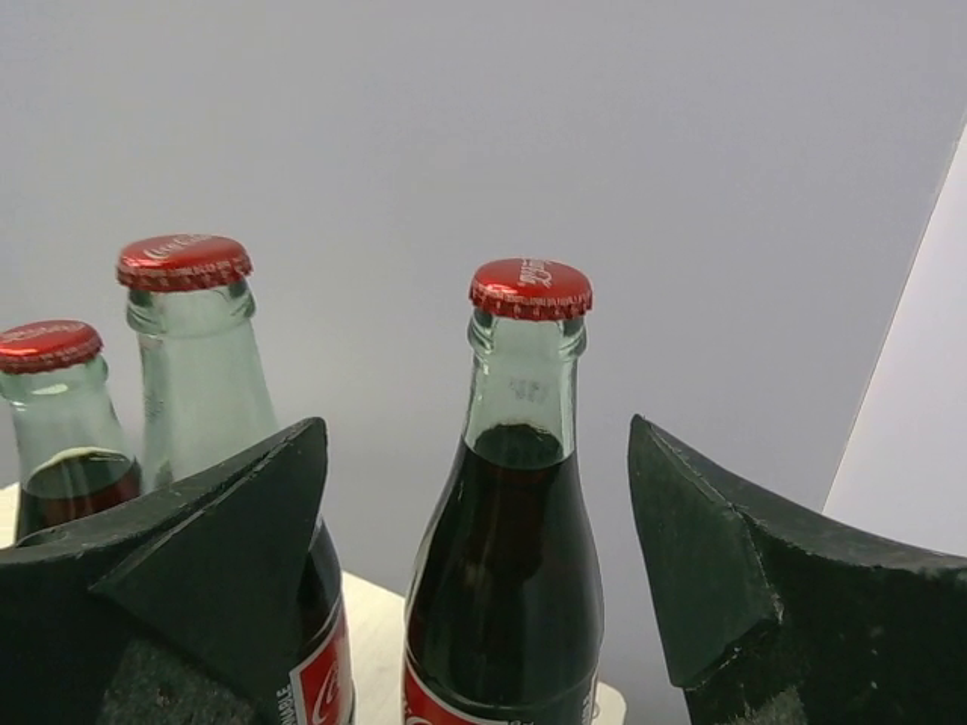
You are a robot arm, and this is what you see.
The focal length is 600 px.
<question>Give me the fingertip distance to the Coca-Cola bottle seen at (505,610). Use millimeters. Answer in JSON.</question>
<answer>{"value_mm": 46}</answer>
